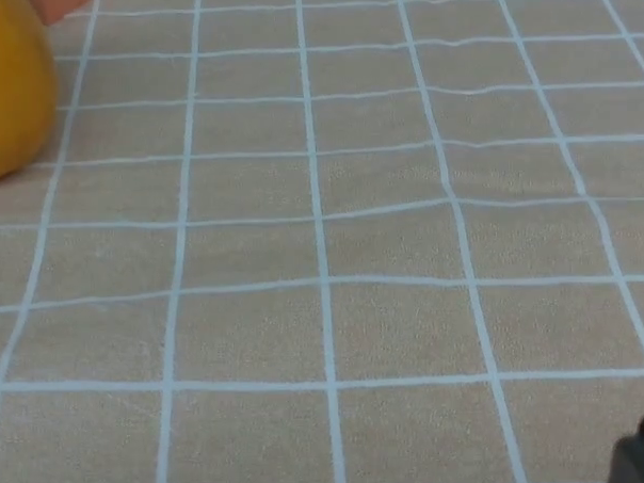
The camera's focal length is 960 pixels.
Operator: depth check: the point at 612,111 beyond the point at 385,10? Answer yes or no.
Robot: No
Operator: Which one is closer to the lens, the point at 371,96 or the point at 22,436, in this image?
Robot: point at 22,436
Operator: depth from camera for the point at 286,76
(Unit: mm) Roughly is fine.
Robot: 421
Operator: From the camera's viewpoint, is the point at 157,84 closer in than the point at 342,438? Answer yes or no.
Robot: No
